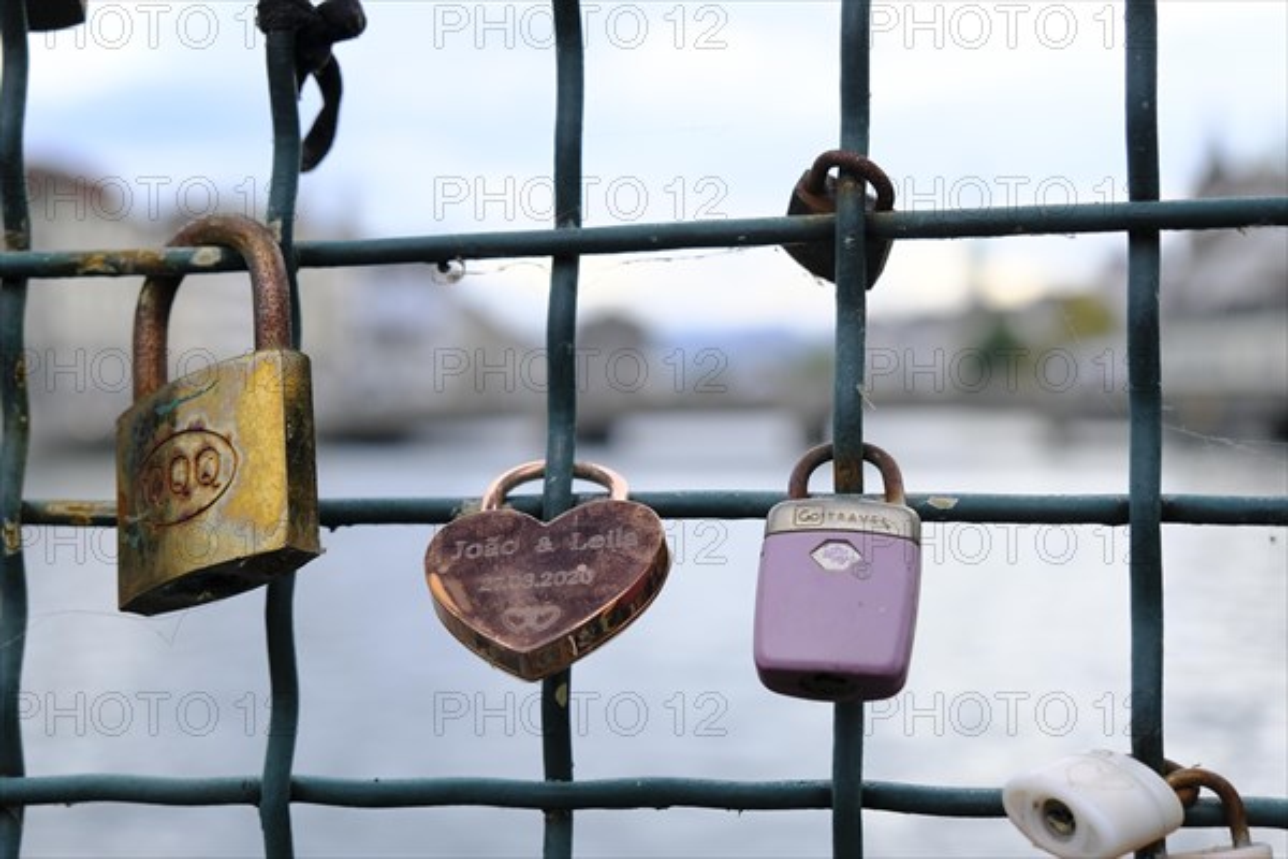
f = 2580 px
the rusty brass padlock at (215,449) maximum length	7 cm
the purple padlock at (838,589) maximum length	5 cm
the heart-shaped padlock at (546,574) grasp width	5 cm
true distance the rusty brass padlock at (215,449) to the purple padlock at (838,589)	12 cm
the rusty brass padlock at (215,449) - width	4 cm
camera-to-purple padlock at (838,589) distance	46 cm
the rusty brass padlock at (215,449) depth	50 cm
